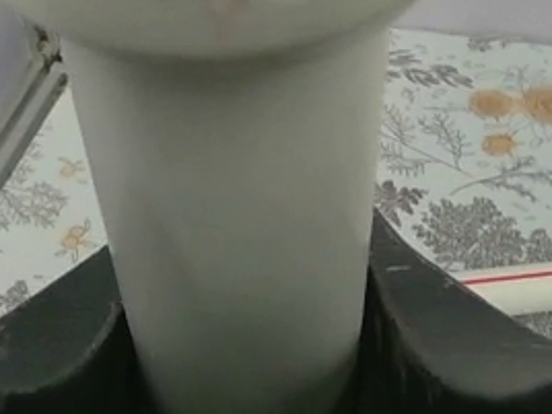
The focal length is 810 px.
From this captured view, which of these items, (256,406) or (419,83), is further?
(419,83)

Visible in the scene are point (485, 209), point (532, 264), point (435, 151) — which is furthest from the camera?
point (435, 151)

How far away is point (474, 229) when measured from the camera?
47.7 centimetres

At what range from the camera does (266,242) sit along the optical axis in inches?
2.60

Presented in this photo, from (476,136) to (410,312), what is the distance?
45.4cm

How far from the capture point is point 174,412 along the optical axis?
0.294 feet

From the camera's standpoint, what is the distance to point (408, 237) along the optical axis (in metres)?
0.474

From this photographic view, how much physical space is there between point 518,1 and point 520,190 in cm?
15.6

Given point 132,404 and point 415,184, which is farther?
point 415,184

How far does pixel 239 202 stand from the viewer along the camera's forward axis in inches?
2.45

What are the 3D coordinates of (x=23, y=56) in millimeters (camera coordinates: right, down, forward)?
(-206, -122, 645)

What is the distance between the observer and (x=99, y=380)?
6.7cm

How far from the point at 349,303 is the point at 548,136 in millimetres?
476

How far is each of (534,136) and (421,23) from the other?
0.433 feet

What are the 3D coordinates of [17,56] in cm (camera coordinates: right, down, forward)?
(-20.7, -12.0, 63.6)

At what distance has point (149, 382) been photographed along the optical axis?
91 mm

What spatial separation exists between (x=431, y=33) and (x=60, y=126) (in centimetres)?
27.8

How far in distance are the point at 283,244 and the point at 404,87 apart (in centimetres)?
50.7

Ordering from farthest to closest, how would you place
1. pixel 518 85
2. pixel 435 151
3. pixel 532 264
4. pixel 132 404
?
pixel 518 85, pixel 435 151, pixel 532 264, pixel 132 404

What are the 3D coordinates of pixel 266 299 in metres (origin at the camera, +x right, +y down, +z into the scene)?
(-0.001, 0.008, 0.072)

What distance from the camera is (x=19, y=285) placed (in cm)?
46.4

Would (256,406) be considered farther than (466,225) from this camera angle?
No

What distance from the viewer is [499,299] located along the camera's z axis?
43.8 centimetres
